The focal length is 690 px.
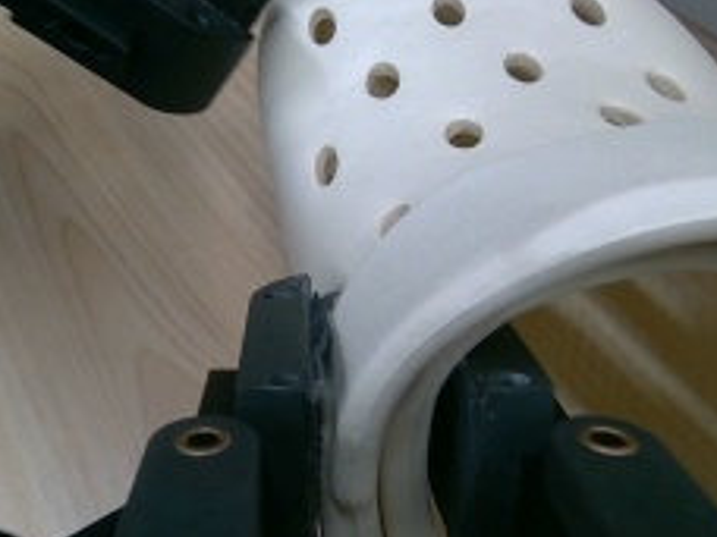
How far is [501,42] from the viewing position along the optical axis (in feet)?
0.37

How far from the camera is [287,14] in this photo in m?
0.14

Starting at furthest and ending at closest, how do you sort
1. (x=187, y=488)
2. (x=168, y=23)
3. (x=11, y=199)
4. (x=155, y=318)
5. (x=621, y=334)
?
(x=11, y=199), (x=155, y=318), (x=621, y=334), (x=168, y=23), (x=187, y=488)

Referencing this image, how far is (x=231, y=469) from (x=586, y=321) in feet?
0.40

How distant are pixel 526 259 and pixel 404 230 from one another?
0.02 m

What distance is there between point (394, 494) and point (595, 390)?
0.10 meters

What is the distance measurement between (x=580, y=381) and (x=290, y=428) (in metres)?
0.11

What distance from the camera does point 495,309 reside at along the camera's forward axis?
71mm

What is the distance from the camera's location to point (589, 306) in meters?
0.17

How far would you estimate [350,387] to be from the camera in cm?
7.7

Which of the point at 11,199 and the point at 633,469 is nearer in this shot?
the point at 633,469

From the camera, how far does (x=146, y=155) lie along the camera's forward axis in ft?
0.74

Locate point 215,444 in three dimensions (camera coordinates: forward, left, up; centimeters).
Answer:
(6.9, 1.5, -1.8)

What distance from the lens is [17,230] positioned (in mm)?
224

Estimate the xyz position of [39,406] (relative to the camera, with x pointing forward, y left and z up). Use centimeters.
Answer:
(19.4, 9.4, -4.1)

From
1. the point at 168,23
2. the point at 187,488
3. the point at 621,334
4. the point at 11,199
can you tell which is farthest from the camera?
the point at 11,199

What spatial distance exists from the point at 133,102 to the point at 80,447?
121mm

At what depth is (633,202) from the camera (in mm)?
65

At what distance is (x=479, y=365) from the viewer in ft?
0.25

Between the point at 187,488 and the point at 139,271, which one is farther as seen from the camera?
the point at 139,271

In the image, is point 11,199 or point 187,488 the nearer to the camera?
point 187,488

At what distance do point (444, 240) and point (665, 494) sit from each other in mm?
34

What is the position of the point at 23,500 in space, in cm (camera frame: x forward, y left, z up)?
(18.2, 9.4, -6.5)
